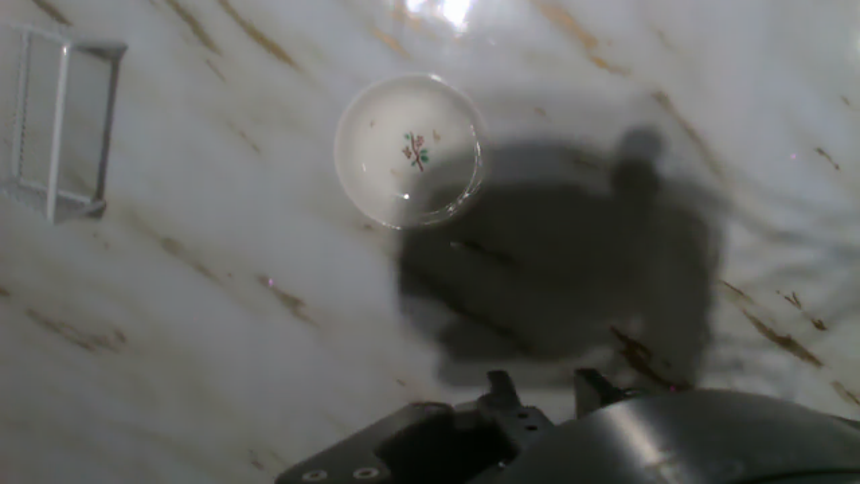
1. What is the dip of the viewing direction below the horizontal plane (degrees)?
73 deg
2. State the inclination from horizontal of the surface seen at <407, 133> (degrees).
1 deg
